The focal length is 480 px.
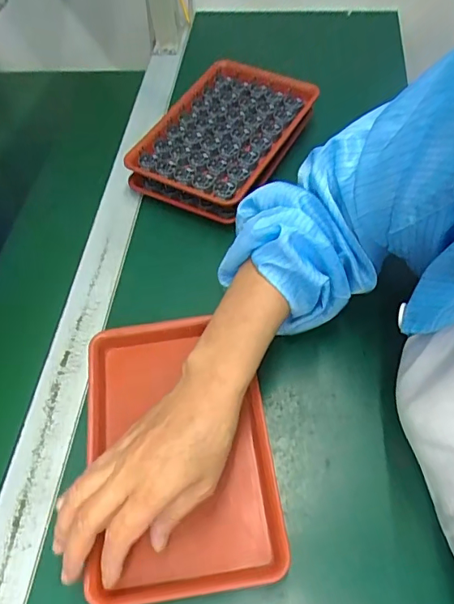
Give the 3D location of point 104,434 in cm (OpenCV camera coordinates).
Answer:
(-12.3, 13.3, 47.9)

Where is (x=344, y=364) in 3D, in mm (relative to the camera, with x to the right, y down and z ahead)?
(113, 60, 460)

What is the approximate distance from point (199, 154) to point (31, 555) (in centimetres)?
44.6

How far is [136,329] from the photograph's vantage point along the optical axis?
1.579 ft

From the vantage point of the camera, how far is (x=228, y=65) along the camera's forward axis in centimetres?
65.5

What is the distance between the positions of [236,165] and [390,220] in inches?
10.37

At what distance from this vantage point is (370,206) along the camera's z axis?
1.168ft

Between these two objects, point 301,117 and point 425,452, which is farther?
point 301,117

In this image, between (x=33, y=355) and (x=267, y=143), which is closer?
(x=267, y=143)

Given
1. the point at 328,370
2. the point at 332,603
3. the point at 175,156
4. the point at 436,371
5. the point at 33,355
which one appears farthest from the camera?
the point at 33,355

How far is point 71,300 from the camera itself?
52.4 centimetres

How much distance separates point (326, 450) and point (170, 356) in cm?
17.6

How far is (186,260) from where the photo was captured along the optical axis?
2.020ft

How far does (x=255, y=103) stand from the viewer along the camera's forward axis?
0.62 meters

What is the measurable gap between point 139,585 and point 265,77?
2.021ft

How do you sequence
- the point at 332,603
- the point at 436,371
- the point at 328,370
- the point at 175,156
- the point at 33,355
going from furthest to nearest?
the point at 33,355 → the point at 175,156 → the point at 328,370 → the point at 332,603 → the point at 436,371

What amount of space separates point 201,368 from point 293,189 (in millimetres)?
183

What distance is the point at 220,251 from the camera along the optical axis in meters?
0.61

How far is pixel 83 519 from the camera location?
326 millimetres

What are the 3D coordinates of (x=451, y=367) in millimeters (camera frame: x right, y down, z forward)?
(146, 42, 310)

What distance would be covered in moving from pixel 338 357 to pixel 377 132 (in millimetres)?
211

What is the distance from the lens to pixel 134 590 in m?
0.37

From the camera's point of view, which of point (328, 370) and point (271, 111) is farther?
point (271, 111)
